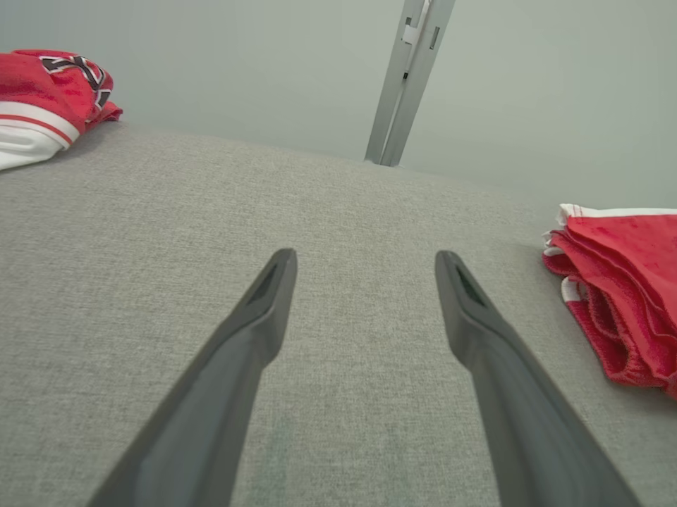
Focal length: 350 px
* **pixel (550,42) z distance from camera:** 57 centimeters
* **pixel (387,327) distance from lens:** 20 centimeters
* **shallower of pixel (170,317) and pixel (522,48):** Pixel (170,317)
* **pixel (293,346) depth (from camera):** 18 centimeters
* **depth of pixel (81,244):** 21 centimeters
